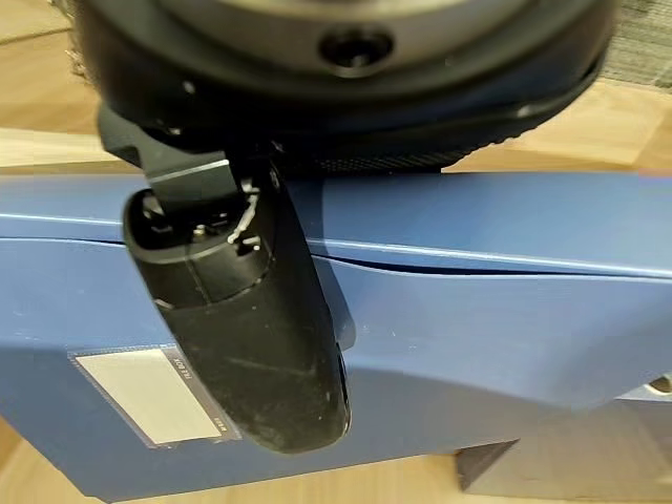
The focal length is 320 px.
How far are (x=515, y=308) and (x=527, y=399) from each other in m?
0.056

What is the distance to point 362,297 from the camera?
0.087 meters

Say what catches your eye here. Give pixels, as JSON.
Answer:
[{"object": "white label", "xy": [148, 394]}]

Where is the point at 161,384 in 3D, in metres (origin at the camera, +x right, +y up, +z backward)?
(-0.064, -0.045, -0.116)

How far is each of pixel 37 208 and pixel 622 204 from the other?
0.158 meters

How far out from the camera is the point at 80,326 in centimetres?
9.7

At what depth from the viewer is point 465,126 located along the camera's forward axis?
0.059 m

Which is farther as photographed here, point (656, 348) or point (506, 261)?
point (656, 348)

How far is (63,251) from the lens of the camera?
3.19 inches

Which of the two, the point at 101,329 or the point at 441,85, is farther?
the point at 101,329

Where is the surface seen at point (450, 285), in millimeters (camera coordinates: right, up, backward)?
(30, -6, -83)

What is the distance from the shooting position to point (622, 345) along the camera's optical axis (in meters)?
0.099

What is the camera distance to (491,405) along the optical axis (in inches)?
4.84

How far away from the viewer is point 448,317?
0.091 metres

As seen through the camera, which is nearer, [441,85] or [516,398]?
[441,85]

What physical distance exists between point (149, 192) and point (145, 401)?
0.097 m

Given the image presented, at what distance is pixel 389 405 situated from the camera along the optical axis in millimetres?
122

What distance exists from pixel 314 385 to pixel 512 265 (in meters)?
0.057
